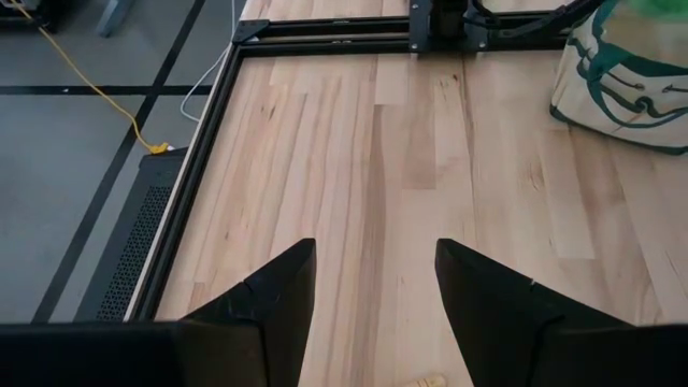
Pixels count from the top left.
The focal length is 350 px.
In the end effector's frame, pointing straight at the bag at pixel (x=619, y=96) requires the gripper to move up.
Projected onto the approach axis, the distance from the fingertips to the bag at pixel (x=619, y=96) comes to 308 mm.
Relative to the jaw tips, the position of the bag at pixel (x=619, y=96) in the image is higher.
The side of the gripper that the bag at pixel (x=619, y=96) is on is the right.
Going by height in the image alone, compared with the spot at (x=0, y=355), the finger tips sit higher.
